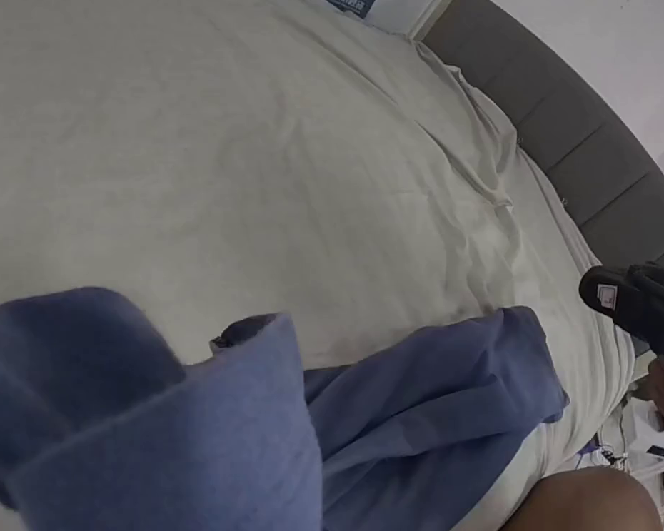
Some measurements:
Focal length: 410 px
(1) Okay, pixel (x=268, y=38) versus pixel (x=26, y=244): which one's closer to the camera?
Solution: pixel (x=26, y=244)
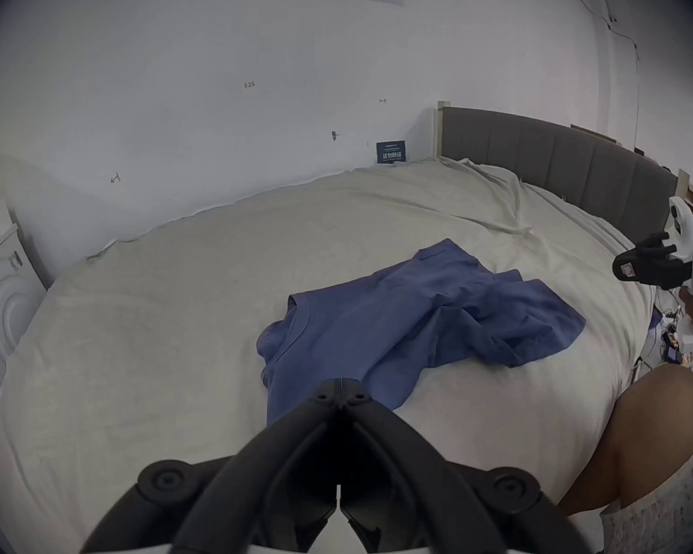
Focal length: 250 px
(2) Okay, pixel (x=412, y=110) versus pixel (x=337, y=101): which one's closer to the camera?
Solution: pixel (x=337, y=101)
